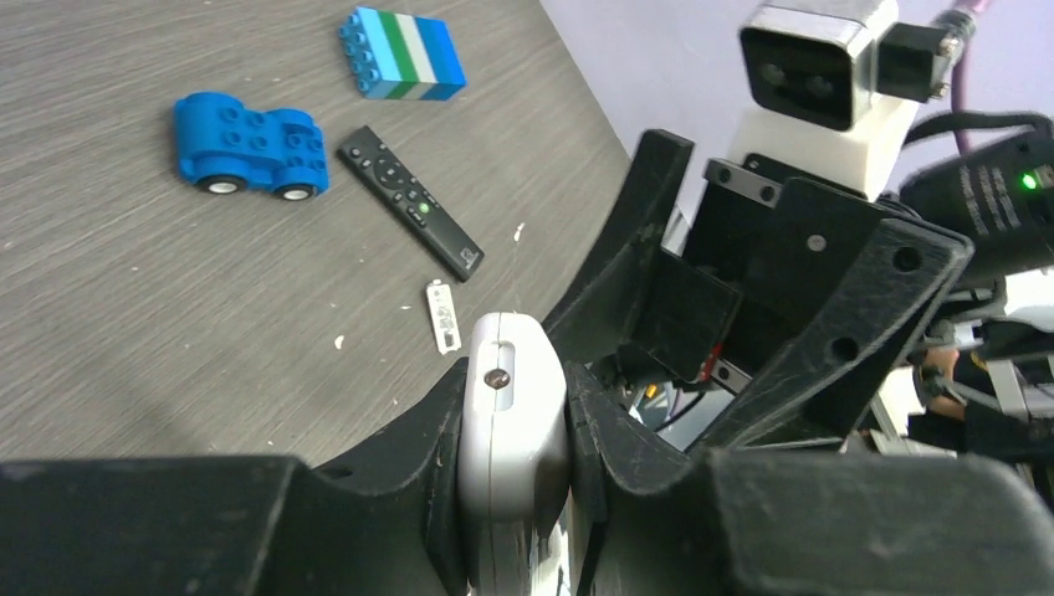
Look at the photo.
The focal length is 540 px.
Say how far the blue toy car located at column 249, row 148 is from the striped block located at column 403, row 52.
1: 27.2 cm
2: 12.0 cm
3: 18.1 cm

3

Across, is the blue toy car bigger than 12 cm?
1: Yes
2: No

2

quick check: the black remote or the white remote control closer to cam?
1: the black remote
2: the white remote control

2

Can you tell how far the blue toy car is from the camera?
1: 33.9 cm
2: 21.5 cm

1

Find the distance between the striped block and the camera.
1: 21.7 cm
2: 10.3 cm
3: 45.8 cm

3

